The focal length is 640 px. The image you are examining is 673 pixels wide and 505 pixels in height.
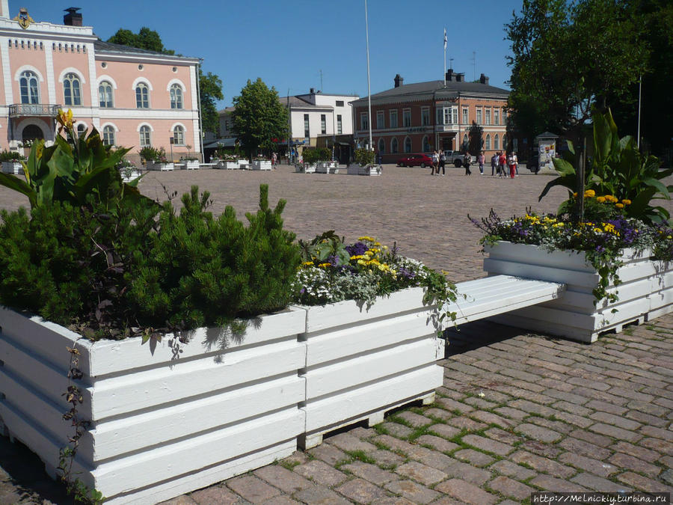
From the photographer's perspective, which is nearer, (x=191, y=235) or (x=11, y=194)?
(x=191, y=235)

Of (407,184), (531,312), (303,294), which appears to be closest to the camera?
(303,294)

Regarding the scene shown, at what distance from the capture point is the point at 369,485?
3307 mm

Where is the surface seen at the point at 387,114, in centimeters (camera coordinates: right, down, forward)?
(590, -1593, 7412)

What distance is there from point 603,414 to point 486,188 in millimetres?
23457

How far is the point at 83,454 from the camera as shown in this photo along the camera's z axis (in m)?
2.99

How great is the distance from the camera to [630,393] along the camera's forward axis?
4531 mm

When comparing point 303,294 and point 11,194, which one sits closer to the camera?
point 303,294

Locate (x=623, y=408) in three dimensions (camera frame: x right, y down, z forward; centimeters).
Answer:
(190, 103, 426)

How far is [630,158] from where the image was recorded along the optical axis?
6.67 m

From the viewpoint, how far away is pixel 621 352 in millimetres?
5453

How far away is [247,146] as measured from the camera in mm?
65375

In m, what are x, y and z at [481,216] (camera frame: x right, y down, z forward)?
(3.52, -0.87, 15.66)

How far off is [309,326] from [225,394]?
0.60 m

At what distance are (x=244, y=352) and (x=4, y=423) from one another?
5.22 feet

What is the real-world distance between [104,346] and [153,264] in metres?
0.55

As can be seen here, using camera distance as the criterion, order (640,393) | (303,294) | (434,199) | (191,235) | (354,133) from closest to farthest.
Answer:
(191,235) < (303,294) < (640,393) < (434,199) < (354,133)

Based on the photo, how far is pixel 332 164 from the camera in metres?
43.8

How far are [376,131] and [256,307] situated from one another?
241ft

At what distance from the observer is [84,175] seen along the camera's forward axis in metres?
3.66

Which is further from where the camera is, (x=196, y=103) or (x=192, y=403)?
(x=196, y=103)

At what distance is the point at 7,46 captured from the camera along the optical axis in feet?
157

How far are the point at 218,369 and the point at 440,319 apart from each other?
1708 mm
